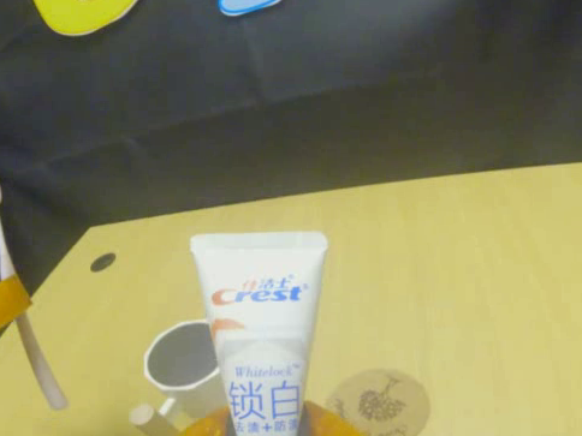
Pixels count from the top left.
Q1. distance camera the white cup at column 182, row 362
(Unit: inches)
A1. roughly 11.3 in

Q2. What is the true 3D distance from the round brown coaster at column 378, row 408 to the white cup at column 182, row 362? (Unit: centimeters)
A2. roughly 17.2 cm

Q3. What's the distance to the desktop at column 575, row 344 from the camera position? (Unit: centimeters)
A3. roughly 27.1 cm

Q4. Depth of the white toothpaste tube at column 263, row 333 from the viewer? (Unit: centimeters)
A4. roughly 10.2 cm

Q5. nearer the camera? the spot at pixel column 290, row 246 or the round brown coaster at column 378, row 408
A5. the spot at pixel column 290, row 246

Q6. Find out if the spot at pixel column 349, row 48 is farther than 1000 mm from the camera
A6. no

